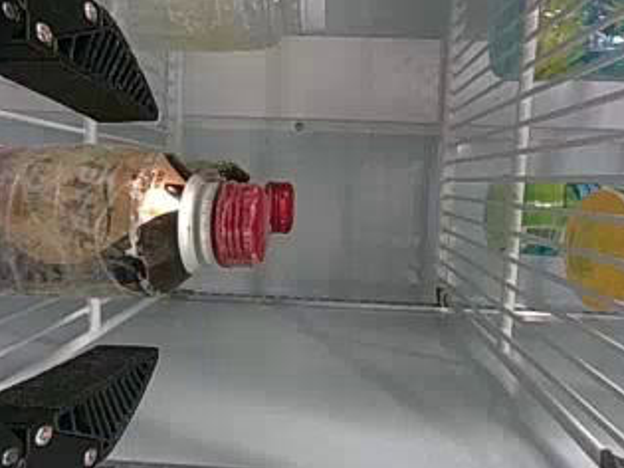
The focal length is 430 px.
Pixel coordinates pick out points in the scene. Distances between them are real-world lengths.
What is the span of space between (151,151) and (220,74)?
296 mm

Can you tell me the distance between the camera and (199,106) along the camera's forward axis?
0.452 metres

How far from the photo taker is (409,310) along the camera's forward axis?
0.425 meters

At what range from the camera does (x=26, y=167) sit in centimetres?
17.0

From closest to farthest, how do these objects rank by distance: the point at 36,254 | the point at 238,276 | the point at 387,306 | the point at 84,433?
the point at 84,433 < the point at 36,254 < the point at 387,306 < the point at 238,276

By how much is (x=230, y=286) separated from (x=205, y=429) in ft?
0.884

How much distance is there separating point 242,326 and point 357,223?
17.1 centimetres

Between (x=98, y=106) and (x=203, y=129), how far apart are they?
0.305 meters

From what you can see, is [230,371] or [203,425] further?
[230,371]

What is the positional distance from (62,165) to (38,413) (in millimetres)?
100

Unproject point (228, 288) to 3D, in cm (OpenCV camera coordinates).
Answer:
(-9.2, 6.0, 47.8)

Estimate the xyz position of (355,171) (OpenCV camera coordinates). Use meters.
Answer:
(0.047, -0.067, 0.462)

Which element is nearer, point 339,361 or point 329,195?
point 339,361

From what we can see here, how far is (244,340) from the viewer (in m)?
0.340

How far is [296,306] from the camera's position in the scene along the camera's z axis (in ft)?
1.418

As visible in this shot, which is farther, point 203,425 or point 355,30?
point 355,30

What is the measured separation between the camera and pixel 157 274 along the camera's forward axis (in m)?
0.176

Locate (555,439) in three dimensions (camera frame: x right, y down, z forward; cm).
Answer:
(12.3, 10.4, 21.6)

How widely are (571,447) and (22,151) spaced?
0.934 ft

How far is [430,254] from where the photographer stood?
0.467 m

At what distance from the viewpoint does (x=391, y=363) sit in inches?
11.89

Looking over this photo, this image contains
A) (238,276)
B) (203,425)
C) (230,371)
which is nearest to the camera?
(203,425)

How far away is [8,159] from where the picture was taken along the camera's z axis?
0.569 ft
